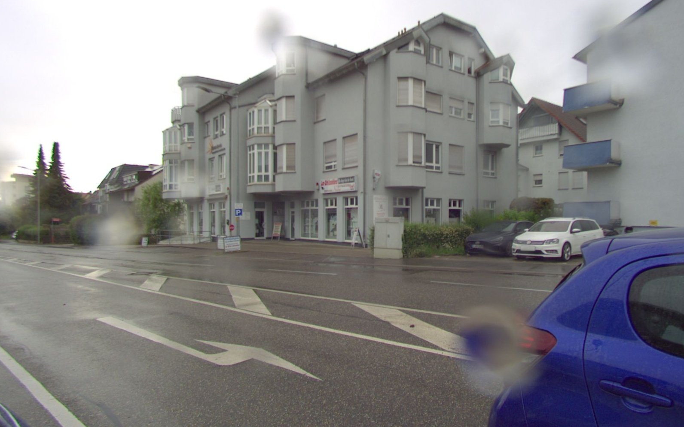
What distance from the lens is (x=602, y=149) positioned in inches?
729

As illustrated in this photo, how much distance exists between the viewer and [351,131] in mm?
23112

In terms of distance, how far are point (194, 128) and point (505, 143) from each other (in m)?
22.6

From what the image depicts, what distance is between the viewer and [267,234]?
1187 inches

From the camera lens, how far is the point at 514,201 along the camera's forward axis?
26304mm

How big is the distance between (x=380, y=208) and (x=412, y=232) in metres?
5.80

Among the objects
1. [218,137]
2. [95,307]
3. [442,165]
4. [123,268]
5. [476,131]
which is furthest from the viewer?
[218,137]

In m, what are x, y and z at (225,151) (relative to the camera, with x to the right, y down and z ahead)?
(-7.89, -4.11, 29.72)

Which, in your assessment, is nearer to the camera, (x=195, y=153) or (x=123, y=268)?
(x=123, y=268)

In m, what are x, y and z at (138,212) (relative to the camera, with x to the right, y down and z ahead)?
(-22.71, -0.10, 49.21)

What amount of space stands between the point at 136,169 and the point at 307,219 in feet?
190

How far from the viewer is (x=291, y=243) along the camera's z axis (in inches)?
1066

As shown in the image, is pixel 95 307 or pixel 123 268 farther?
pixel 123 268

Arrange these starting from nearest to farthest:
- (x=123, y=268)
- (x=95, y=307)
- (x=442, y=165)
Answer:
(x=95, y=307) < (x=123, y=268) < (x=442, y=165)

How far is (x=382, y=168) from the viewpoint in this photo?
2252 cm

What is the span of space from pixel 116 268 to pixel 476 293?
44.1 ft

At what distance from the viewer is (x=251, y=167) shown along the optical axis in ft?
92.2

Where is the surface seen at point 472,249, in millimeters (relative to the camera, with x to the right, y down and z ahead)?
(5093, 1377, 16451)

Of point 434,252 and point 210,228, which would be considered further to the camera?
point 210,228

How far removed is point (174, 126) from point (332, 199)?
18.2 metres

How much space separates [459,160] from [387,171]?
20.9 ft

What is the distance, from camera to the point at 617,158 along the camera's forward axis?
1877cm

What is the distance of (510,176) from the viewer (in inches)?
1148
